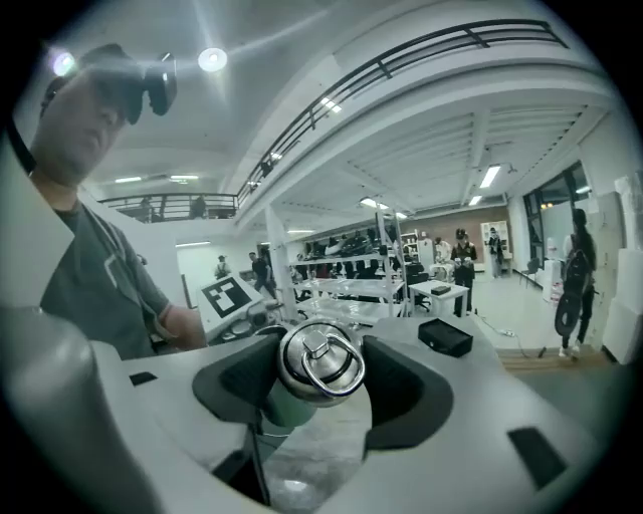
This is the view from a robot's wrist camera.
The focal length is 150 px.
The spot at column 440, row 175 — depth? Give it in m. Answer: Somewhere near 2.61 meters.
Estimate depth: the spot at column 382, row 166. Give it in m. Answer: 2.38 meters from the camera.
Estimate the camera's range to the spot at column 382, row 331. Give it in m. Answer: Around 0.89 meters.
